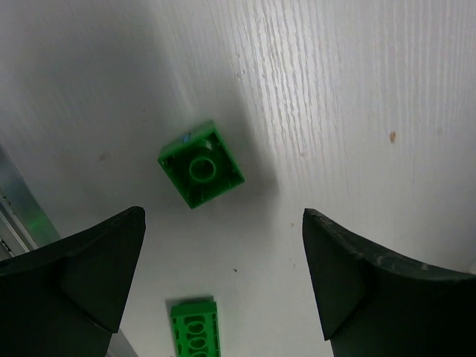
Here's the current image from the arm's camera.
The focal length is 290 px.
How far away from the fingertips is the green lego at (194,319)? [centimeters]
The fingertips are 9.7 cm from the green lego at (194,319).
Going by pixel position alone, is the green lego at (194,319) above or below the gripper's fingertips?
The green lego at (194,319) appears below the gripper's fingertips in the photo.
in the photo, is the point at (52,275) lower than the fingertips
Yes.
